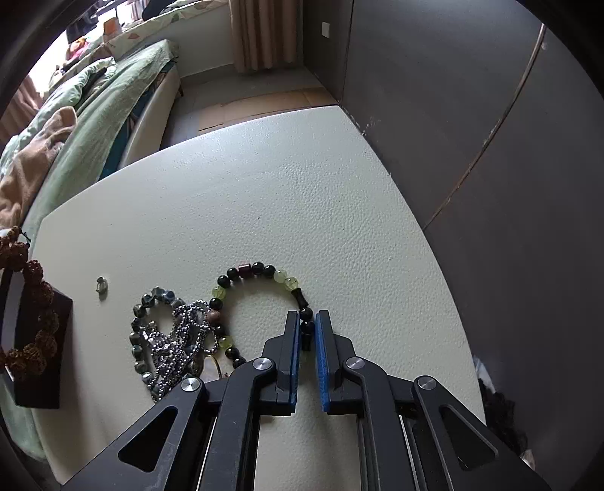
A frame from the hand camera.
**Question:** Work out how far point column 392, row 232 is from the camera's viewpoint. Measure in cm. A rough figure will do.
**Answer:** Roughly 14 cm.

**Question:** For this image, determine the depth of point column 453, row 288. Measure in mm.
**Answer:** Somewhere near 546 mm.

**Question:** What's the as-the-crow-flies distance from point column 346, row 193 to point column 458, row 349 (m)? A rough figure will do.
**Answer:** Looks like 0.13 m.

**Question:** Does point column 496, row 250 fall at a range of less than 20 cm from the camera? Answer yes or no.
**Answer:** no

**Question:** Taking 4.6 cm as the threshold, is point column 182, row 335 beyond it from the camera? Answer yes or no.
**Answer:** yes

